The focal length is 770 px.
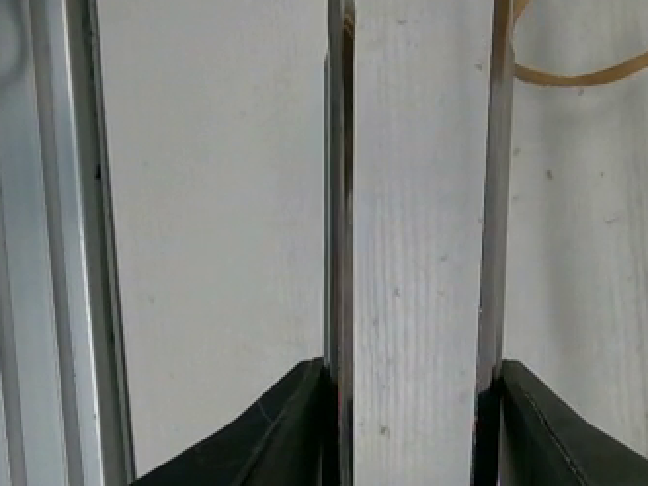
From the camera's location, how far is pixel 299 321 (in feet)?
1.05

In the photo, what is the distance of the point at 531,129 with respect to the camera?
290 millimetres

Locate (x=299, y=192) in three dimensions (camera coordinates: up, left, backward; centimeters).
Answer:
(2.1, 0.9, -31.9)

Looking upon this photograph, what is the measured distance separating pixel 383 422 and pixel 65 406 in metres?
0.14

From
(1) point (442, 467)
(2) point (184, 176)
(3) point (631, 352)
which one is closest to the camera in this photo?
(3) point (631, 352)

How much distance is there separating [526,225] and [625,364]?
66 millimetres

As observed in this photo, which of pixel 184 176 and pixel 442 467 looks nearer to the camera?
pixel 442 467

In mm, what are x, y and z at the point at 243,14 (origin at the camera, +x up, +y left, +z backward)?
(94, 32, -324)

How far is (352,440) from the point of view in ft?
1.01

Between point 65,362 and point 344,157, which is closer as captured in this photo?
point 344,157

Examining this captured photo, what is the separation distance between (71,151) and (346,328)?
142 mm

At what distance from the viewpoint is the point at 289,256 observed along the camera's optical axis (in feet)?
1.05

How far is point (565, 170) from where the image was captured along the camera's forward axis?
11.30 inches

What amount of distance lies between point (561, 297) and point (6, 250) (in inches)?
9.49

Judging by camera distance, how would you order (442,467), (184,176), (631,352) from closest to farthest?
(631,352) < (442,467) < (184,176)

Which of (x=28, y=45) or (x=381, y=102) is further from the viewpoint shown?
(x=28, y=45)

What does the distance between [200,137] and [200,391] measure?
0.11m

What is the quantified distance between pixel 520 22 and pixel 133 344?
21.0 cm

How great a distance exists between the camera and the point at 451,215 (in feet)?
0.99

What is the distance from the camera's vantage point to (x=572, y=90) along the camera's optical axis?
285 millimetres

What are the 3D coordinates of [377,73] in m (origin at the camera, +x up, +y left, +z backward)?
(0.067, -0.022, -0.307)

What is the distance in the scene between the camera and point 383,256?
0.31 meters

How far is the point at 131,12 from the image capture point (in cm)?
33.9
